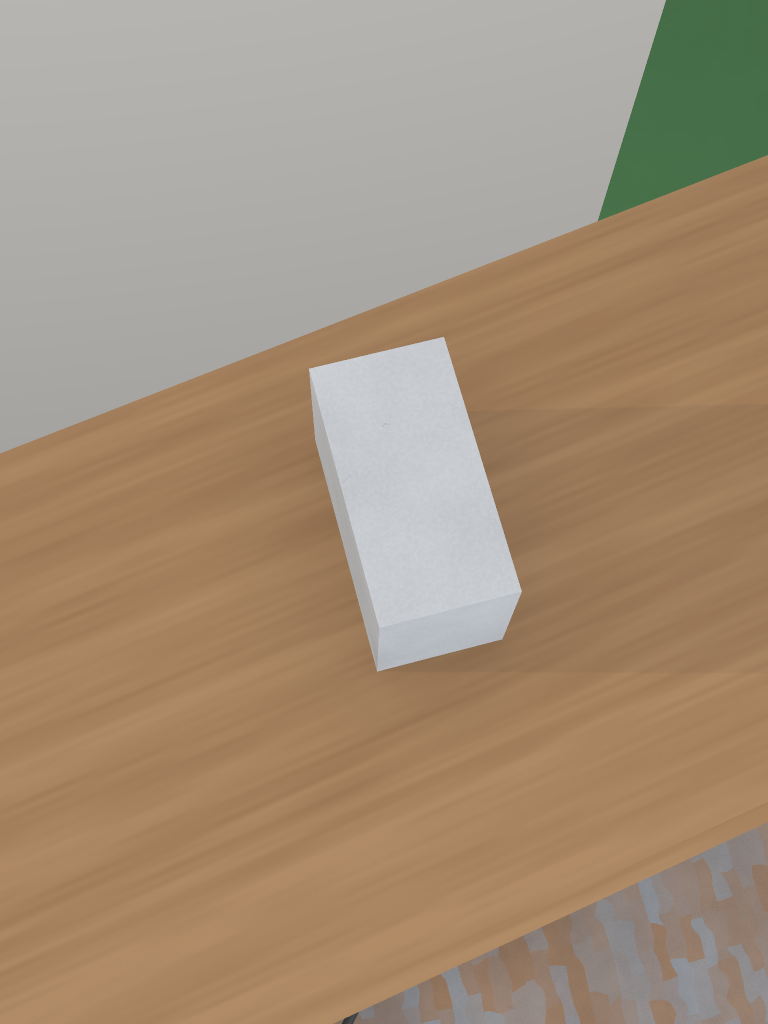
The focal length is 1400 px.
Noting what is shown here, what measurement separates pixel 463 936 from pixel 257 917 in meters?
0.046

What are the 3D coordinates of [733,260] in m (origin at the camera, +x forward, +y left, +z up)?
(0.365, -0.091, 0.065)

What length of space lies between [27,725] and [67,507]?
0.053 m

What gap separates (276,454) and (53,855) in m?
0.108

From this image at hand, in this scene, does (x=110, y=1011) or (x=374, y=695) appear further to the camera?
(x=374, y=695)

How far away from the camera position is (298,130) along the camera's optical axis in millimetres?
1139

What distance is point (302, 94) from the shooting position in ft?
3.593

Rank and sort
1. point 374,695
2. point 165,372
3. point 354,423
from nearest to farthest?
point 354,423 < point 374,695 < point 165,372

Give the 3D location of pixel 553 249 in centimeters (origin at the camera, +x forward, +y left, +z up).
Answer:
(36.6, -4.4, 6.8)

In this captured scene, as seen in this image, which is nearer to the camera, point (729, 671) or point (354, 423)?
point (354, 423)

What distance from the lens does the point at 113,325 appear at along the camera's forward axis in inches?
54.33

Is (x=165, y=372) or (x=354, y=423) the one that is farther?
(x=165, y=372)

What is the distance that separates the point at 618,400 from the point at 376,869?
13.0 centimetres

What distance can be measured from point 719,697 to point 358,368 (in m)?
0.115

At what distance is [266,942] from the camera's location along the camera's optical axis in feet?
1.017

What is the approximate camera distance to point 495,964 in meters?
0.814

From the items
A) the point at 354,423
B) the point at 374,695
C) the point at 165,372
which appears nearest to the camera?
the point at 354,423

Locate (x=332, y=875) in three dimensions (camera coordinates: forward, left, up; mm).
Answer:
(315, 12, -82)

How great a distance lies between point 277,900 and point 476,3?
865mm

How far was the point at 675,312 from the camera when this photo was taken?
14.18 inches

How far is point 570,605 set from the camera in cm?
33.5

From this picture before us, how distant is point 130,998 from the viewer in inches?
12.04

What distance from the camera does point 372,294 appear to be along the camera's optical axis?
1443 millimetres
